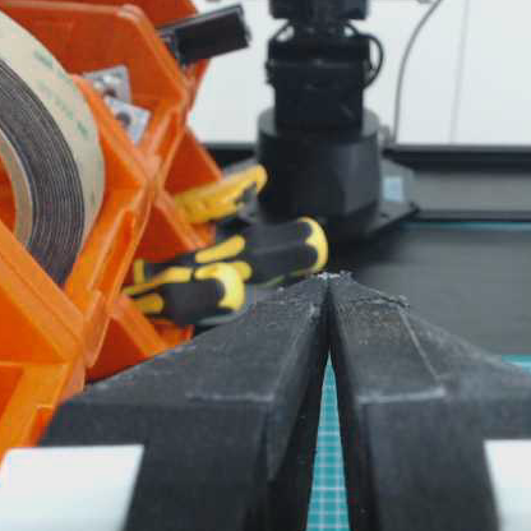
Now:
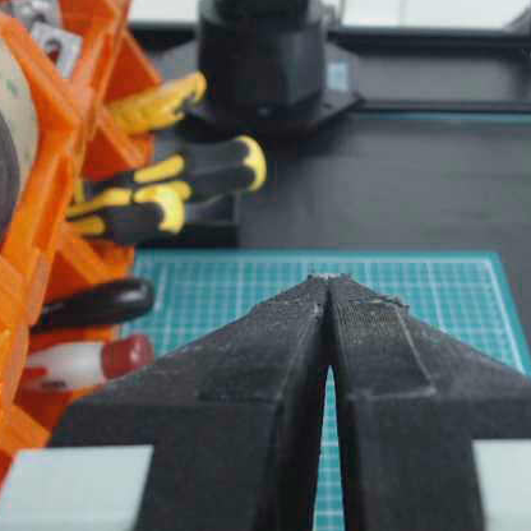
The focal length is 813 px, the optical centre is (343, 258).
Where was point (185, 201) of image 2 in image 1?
[245, 281]
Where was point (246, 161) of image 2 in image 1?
[308, 241]
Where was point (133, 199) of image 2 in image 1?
[193, 276]
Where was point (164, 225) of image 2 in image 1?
[224, 302]
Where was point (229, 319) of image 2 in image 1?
hidden
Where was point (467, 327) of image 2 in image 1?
out of view
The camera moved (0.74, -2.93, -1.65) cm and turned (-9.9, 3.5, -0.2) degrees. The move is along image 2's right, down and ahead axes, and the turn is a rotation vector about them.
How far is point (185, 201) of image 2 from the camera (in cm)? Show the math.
Same point in image 1: (245, 281)
Lens distortion: small
Corrected for the turn = (245, 281) rotated by (9.9, -3.5, 0.2) degrees = (193, 139)
Parallax in y = 139 - 201 = -62 px
Pixels from centre = 139 - 258 = -119 px
Depth = (focal length * move down - pixels from centre * move ahead) / parallax = (813 * (-2.93) - (-119) * (-1.65)) / (-62) = (-2382.09 - 196.35) / (-62) = -2578.44 / (-62) = 41.6 cm
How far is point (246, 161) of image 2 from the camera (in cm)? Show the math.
Same point in image 1: (308, 241)
Lens distortion: small
Corrected for the turn = (308, 241) rotated by (9.9, -3.5, 0.2) degrees = (257, 98)
Parallax in y = 98 - 161 = -63 px
Pixels from centre = 98 - 258 = -160 px
Depth = (focal length * move down - pixels from centre * move ahead) / parallax = (813 * (-2.93) - (-160) * (-1.65)) / (-63) = (-2382.09 - 264) / (-63) = -2646.09 / (-63) = 42.0 cm
